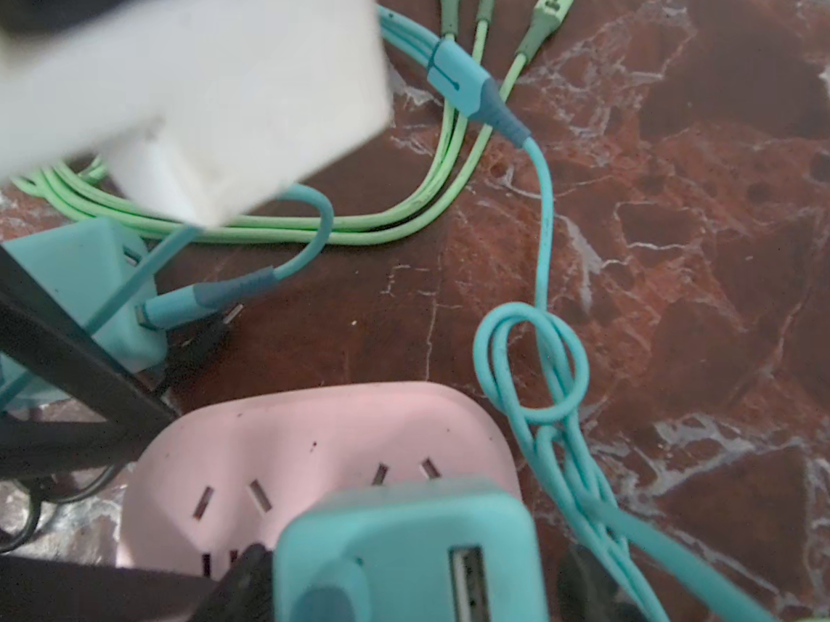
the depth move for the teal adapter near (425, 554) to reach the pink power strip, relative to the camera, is farther
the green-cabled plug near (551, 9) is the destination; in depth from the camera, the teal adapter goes farther
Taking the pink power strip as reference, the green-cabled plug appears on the right side in the photo.
